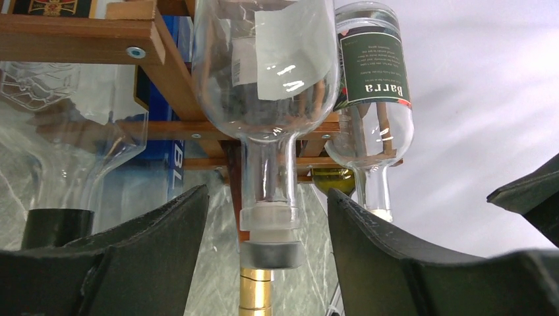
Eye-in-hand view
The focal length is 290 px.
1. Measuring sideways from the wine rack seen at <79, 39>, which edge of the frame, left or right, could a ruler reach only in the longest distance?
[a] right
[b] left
[a]
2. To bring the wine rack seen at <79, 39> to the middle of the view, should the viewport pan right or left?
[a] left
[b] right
[a]
